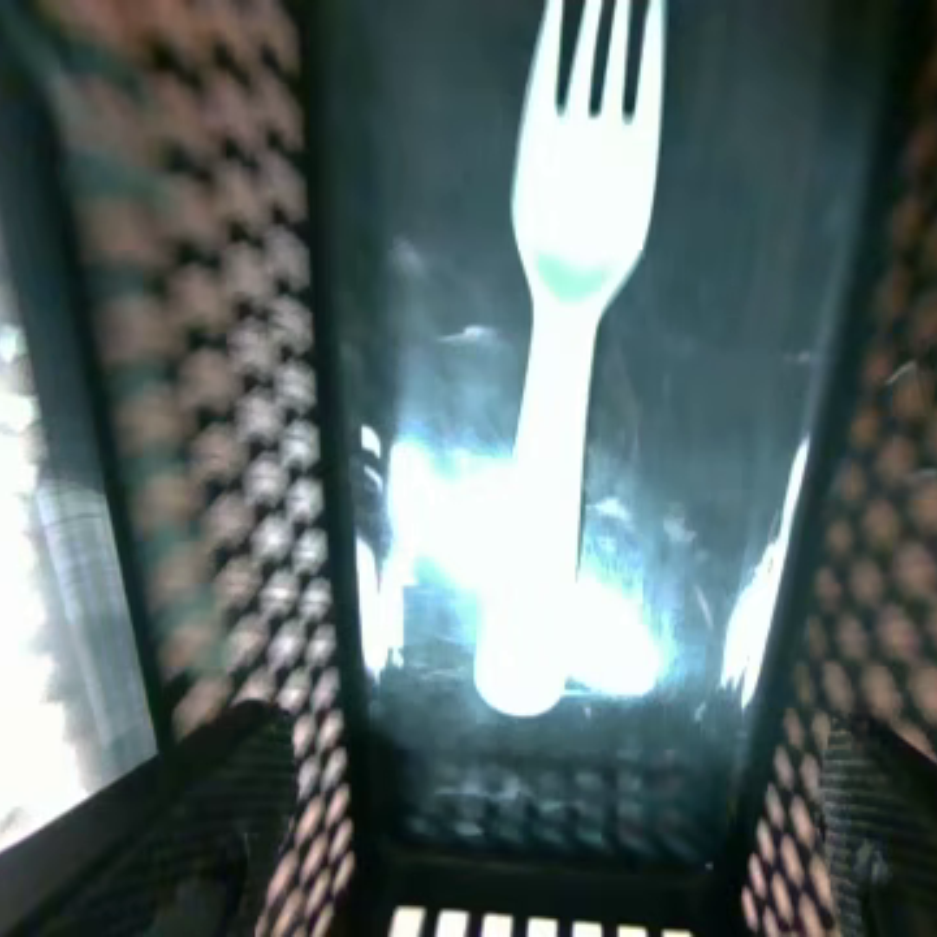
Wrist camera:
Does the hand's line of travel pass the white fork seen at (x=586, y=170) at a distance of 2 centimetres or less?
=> no
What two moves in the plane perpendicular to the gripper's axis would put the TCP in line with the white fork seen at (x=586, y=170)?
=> right 0.6 centimetres and up 5.6 centimetres
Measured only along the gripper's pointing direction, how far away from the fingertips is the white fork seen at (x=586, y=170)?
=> 9.2 centimetres
